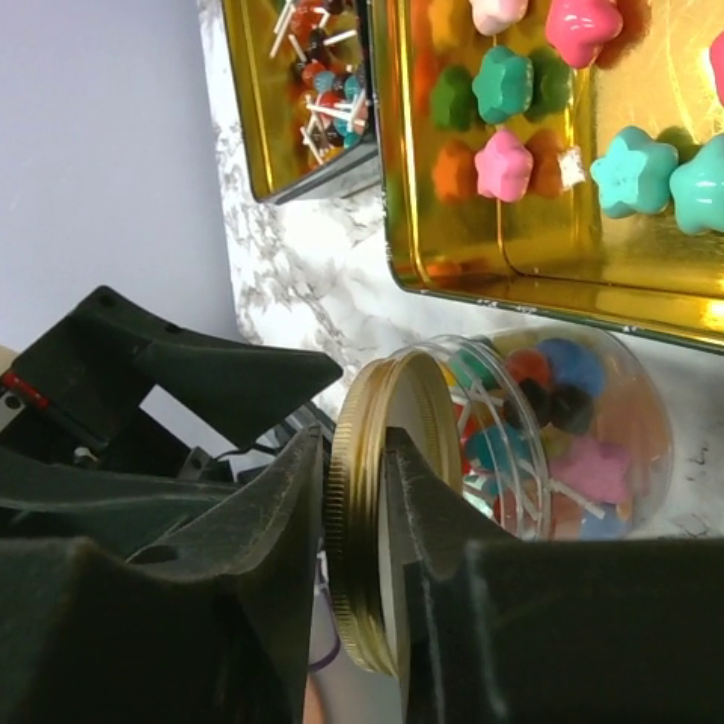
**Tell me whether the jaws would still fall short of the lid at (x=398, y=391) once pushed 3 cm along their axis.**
No

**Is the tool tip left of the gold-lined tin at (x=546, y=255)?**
Yes

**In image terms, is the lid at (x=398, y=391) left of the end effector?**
No

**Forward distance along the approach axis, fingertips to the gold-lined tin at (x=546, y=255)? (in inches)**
The gold-lined tin at (x=546, y=255): 3 in.

